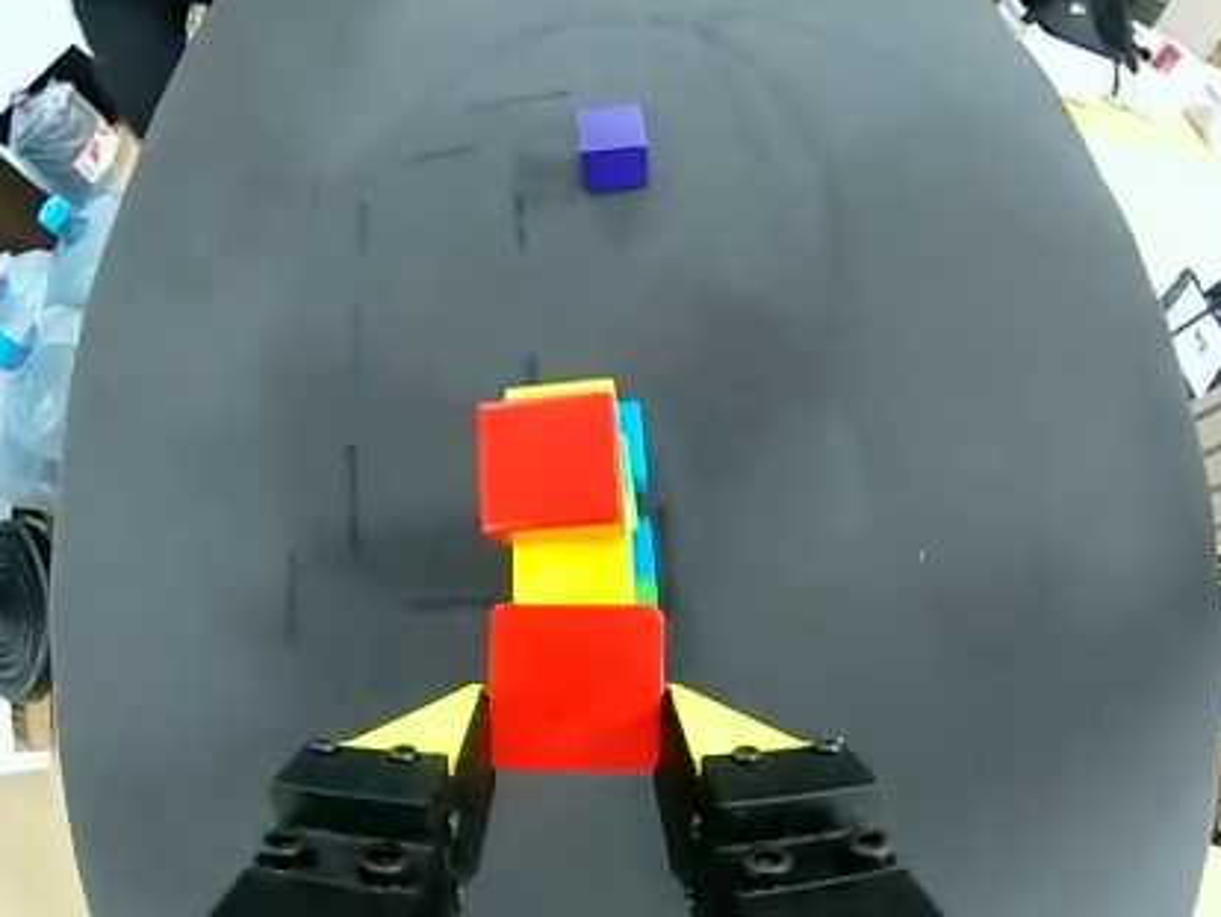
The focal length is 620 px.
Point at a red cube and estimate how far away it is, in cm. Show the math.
Location: (573, 682)
Endpoints: (491, 688), (665, 688)
Size in the image = 665 - 491 = 174 px
True size ≈ 3.1 cm
Depth = focal length * true size / size in the image = 620 * 3.1 / 174 = 11.0 cm
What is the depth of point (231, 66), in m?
0.364
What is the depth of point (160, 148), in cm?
34.8
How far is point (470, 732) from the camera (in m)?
0.097
